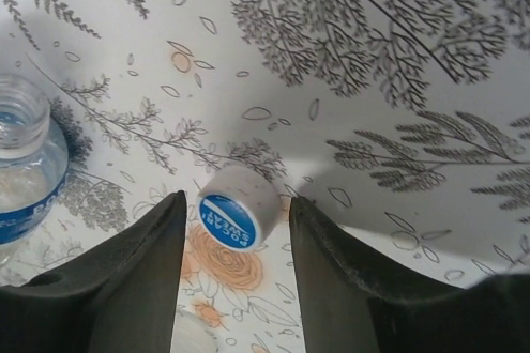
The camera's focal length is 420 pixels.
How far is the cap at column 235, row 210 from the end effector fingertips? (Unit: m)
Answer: 0.004
